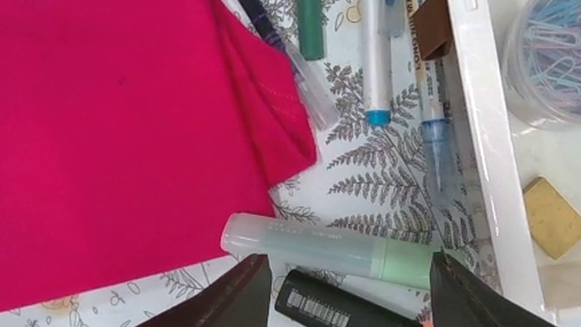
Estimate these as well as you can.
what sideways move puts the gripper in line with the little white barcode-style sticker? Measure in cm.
1.8 cm left.
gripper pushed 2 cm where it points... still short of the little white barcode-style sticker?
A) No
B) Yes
B) Yes
